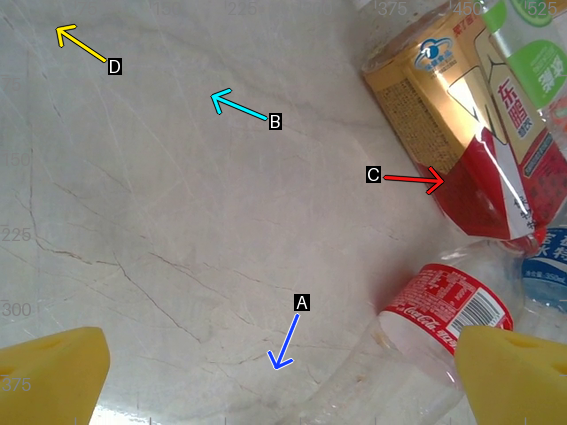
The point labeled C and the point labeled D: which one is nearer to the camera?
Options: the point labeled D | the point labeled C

the point labeled D

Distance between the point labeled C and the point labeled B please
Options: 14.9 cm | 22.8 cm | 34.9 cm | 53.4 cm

14.9 cm

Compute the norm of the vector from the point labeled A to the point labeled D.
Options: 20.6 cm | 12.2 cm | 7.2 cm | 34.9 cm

20.6 cm

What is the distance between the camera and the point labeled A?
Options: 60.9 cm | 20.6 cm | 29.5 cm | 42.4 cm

20.6 cm

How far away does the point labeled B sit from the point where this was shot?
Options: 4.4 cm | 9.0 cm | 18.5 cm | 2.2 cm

18.5 cm

